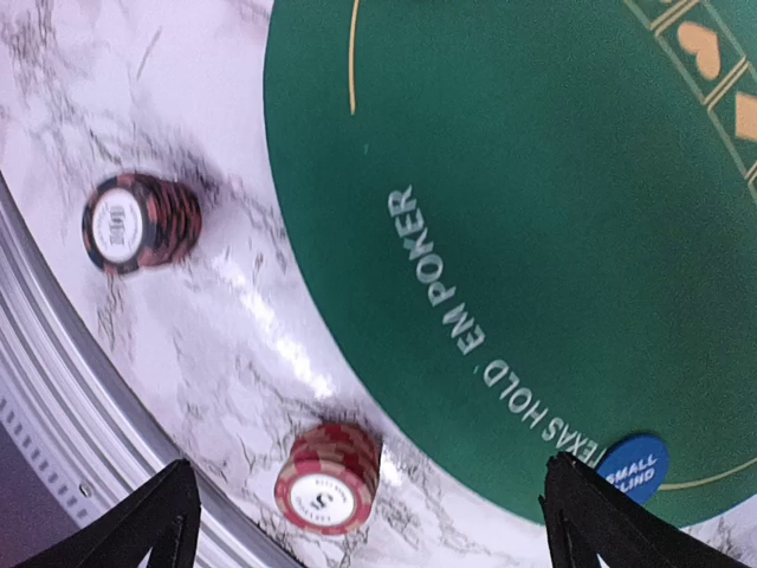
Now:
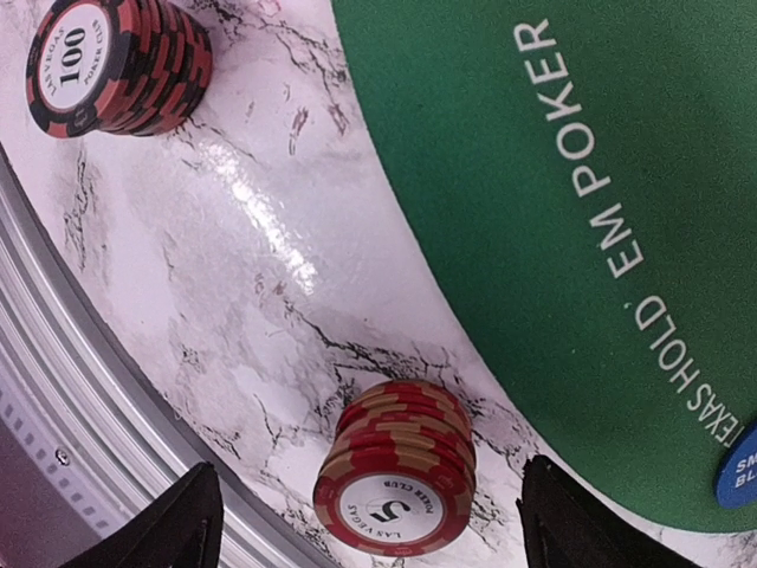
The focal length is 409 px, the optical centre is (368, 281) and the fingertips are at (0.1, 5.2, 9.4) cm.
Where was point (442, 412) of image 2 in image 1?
[353, 439]
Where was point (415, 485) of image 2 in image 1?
[334, 483]
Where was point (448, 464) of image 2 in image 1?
[353, 469]
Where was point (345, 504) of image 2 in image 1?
[294, 497]
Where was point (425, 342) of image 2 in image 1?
[343, 398]
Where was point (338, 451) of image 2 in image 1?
[287, 463]
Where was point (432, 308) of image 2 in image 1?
[346, 376]
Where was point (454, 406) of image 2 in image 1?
[364, 437]
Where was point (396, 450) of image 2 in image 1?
[320, 461]
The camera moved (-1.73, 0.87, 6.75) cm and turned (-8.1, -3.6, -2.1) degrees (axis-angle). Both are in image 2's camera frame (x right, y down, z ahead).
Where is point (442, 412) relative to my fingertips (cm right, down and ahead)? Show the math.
Same point in image 1: (353, 439)
Lens distortion: too large to triangulate
Depth by eye ≈ 10.1 cm
Right of the camera ≈ 1.9 cm
Down from the camera ≈ 3.4 cm
From the fingertips = (right, down, depth) - fingertips = (1.9, 3.4, 10.1) - (0.1, 5.2, 9.4) = (1.8, -1.8, 0.7) cm
Between the fingers? maybe
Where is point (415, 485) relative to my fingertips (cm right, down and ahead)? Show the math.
Same point in image 1: (334, 483)
Lens distortion: too large to triangulate
Depth by eye ≈ 8.6 cm
Right of the camera ≈ 1.1 cm
Down from the camera ≈ 4.7 cm
From the fingertips = (right, down, depth) - fingertips = (1.1, 4.7, 8.6) - (0.1, 5.2, 9.4) = (1.0, -0.5, -0.8) cm
Between the fingers? yes
